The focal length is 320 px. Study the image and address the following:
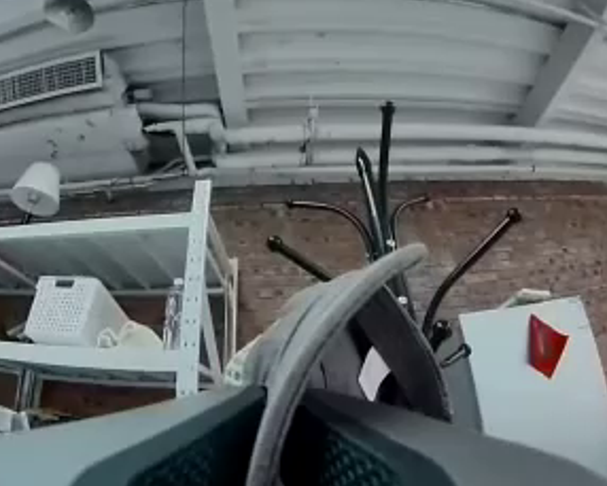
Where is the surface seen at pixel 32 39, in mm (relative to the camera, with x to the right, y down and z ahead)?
(-1369, -1048, 1138)

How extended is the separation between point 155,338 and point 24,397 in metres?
0.881

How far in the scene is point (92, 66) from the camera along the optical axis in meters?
1.160

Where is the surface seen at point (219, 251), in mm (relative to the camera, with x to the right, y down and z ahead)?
(-330, 35, 1237)

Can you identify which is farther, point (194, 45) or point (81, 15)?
point (194, 45)

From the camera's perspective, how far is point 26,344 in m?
0.712

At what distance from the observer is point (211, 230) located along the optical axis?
42.61 inches

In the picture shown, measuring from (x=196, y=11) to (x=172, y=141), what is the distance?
751 mm

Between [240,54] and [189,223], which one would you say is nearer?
[189,223]

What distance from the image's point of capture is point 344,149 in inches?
64.87

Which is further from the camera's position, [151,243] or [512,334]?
[151,243]

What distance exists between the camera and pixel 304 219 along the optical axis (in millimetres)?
1766

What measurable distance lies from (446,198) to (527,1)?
3.763 ft

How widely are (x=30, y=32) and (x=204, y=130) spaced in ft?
3.558

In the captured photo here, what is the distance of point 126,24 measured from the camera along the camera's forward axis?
121.7cm

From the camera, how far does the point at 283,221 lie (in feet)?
5.733

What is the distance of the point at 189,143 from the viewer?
1585mm
